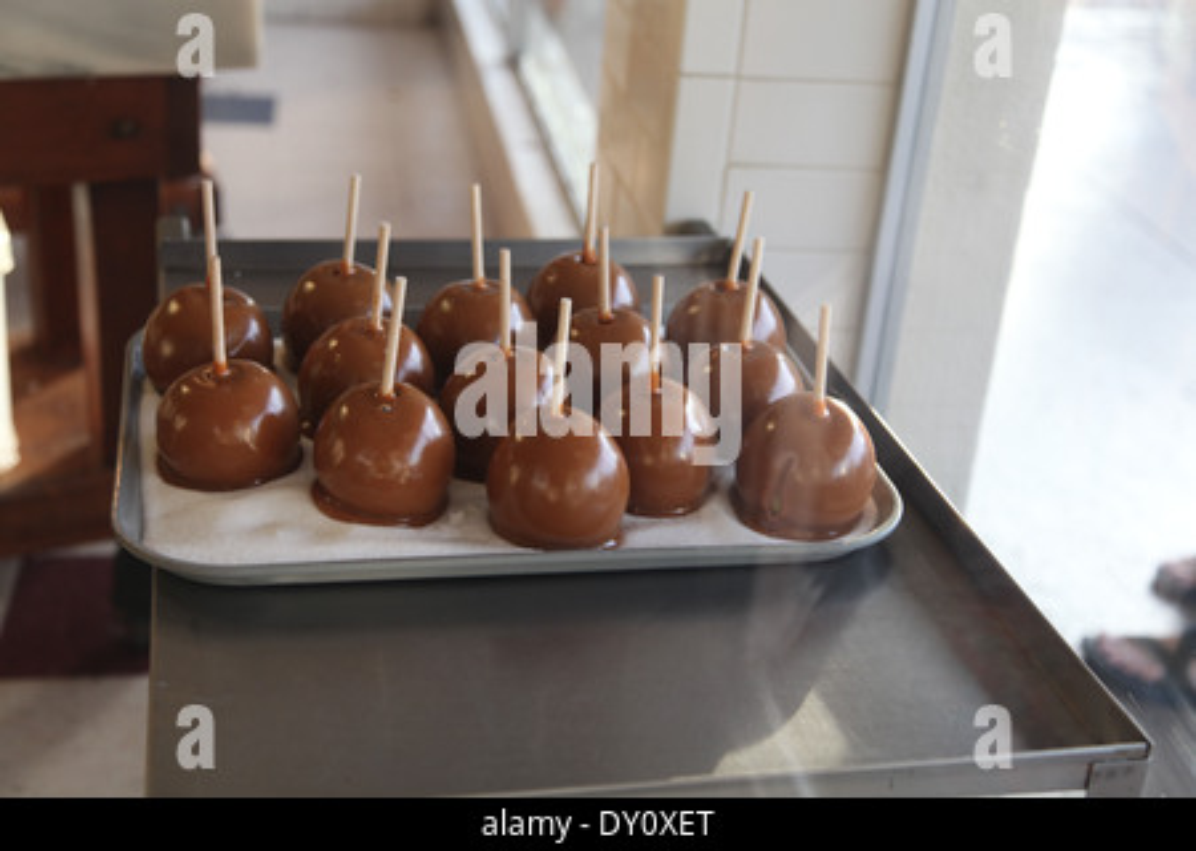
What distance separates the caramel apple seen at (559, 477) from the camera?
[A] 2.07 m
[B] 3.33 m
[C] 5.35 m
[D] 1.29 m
[D] 1.29 m

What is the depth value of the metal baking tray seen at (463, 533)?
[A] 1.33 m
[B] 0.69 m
[A] 1.33 m

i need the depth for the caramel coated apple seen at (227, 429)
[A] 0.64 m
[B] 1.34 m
[B] 1.34 m

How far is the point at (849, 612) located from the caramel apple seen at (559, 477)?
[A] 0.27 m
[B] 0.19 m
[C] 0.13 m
[B] 0.19 m

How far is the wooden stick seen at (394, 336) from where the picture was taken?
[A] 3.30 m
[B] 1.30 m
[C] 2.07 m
[B] 1.30 m

